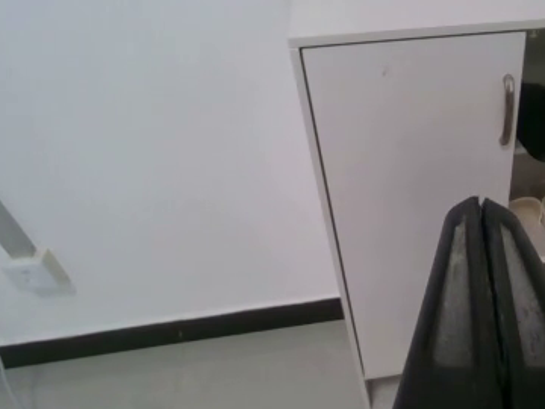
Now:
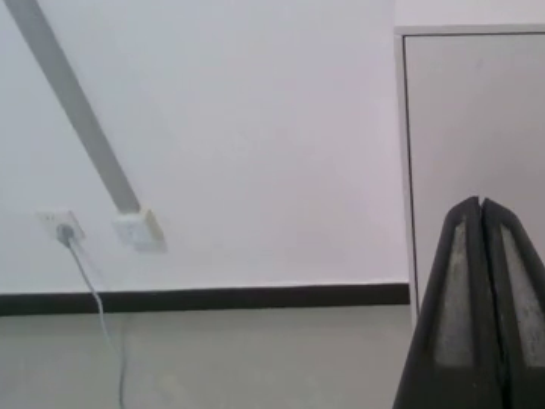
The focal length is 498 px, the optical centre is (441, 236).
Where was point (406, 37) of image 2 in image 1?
[303, 48]
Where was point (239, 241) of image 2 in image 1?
[156, 273]
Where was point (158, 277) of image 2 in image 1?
[66, 322]
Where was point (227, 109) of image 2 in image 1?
[123, 134]
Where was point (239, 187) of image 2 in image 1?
[148, 215]
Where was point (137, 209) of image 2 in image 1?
[31, 252]
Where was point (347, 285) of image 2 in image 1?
[280, 306]
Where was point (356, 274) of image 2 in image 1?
[289, 294]
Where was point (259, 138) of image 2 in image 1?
[164, 162]
